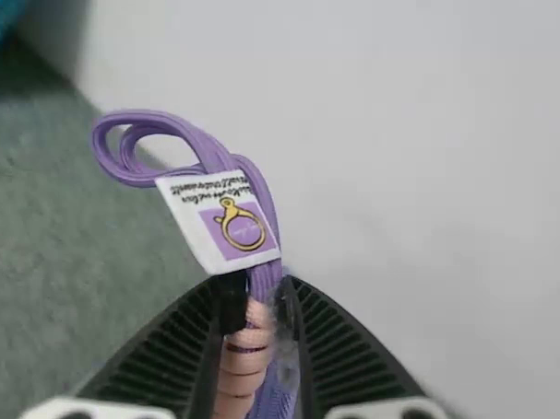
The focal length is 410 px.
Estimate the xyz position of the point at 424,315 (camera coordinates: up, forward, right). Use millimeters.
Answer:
(-100, 390, 136)

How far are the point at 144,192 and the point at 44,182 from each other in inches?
3.73

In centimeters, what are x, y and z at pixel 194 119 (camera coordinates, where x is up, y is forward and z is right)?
(9.4, 43.7, -8.9)

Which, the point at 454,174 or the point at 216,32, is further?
the point at 216,32

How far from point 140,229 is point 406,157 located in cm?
27.1

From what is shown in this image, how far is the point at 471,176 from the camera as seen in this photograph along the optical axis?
317mm

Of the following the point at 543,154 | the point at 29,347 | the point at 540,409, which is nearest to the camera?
the point at 543,154

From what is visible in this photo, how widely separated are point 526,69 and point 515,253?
13.9 centimetres

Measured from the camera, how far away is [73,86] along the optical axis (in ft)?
1.70

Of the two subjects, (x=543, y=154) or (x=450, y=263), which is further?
(x=450, y=263)

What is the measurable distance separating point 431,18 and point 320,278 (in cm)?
26.3

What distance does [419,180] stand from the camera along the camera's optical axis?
33.9cm

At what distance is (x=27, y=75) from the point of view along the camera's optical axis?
0.52m

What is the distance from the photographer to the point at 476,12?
274 mm

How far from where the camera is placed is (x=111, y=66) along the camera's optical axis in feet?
1.53

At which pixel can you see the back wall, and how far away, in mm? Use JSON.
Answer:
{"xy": [430, 124], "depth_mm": 317}

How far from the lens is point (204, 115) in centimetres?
42.8

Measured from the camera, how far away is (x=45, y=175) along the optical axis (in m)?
0.43
